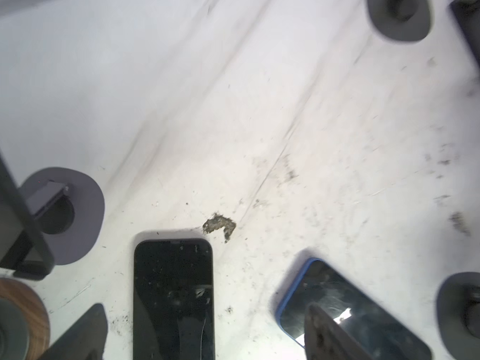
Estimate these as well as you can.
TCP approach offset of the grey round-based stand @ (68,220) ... 12 cm
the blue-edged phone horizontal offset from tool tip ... 17 cm right
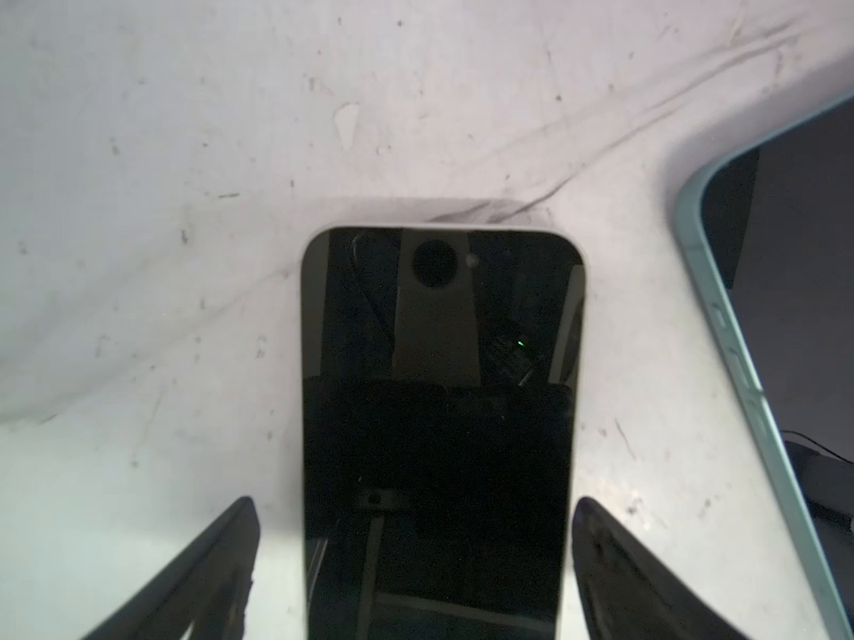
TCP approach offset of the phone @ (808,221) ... 2 cm
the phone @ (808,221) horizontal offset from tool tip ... 9 cm right
